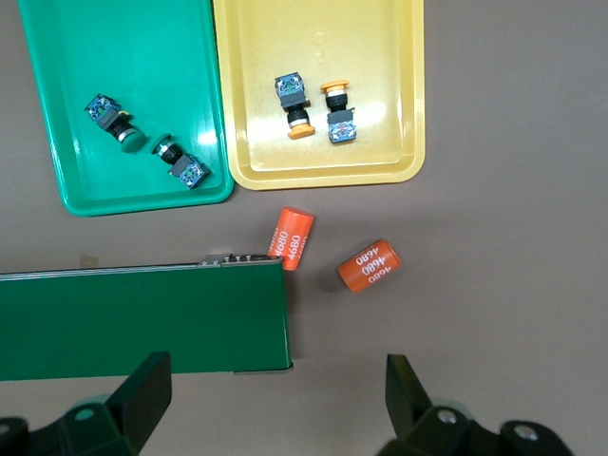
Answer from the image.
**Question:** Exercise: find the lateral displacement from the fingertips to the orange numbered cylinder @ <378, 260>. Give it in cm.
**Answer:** Right by 11.4 centimetres

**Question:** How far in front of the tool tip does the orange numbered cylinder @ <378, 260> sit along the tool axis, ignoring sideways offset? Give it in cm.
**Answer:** 34.6 centimetres

